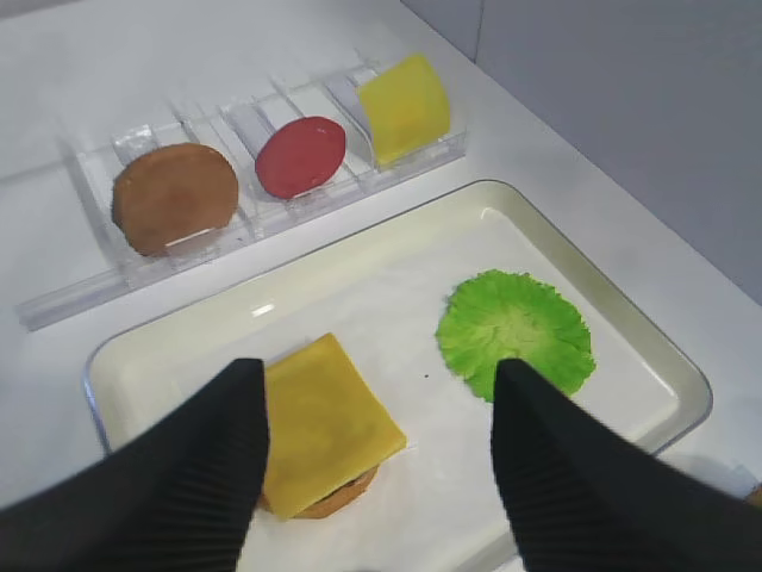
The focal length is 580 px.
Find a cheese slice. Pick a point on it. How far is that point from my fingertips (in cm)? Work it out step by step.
Where the fingertips would meet: at (382, 387), depth ≈ 12.2 cm
Cheese slice: at (331, 431), depth ≈ 34.9 cm
Forward = object depth - fingertip depth = 34.9 - 12.2 = 22.7 cm
Right of the fingertips ≈ -3.1 cm
Down from the fingertips ≈ 7.3 cm
Distance = sqrt(forward^2 + right^2 + down^2) = sqrt(22.7^2 + (-3.1)^2 + 7.3^2) = 24.0 cm
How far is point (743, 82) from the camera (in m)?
0.417
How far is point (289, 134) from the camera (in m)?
0.466
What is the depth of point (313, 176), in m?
0.504
